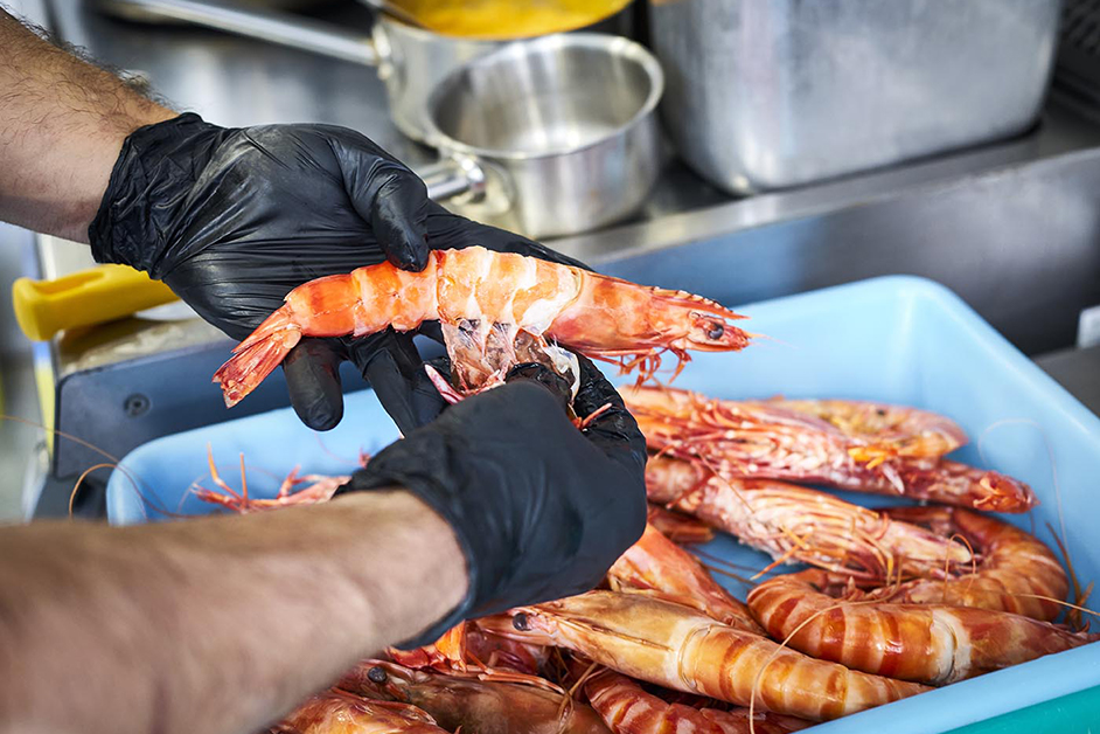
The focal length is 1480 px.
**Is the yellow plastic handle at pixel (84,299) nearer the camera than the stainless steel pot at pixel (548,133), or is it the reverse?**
yellow plastic handle

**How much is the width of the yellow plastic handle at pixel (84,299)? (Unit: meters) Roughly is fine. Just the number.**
0.03

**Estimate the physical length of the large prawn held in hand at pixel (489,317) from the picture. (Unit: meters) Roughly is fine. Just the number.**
0.23

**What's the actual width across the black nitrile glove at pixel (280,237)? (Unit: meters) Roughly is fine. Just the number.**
0.10

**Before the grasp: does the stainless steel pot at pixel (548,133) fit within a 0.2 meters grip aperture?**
yep

